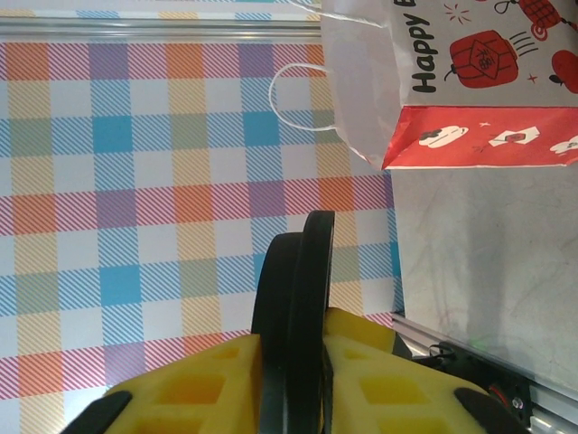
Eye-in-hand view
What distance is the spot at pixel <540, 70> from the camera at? approximately 27.8 centimetres
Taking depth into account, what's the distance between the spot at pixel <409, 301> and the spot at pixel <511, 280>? approximately 32.0 centimetres
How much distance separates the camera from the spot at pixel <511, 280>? approximately 50.2 centimetres
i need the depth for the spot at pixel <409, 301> approximately 80.4 centimetres
